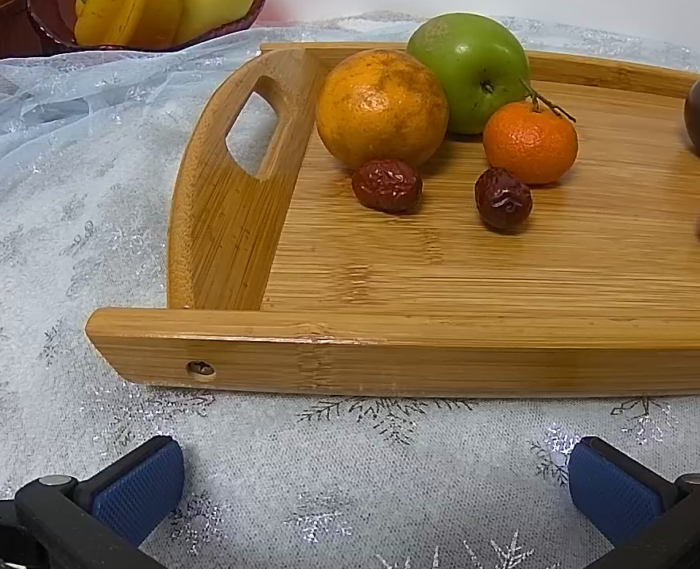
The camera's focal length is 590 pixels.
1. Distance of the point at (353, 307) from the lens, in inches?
The range from the camera to the point at (353, 307) is 7.3 in.
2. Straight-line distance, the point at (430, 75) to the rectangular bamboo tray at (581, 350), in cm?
The point at (430, 75) and the rectangular bamboo tray at (581, 350) are 13.2 cm apart.
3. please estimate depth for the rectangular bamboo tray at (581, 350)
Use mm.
The camera sees the rectangular bamboo tray at (581, 350) at a depth of 145 mm.
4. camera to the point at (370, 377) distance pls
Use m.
Measured from the camera, the point at (370, 377) is 0.158 m away.
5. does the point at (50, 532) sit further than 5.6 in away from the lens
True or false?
False.
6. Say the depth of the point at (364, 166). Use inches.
The z-distance from the camera to the point at (364, 166) is 8.8 in.
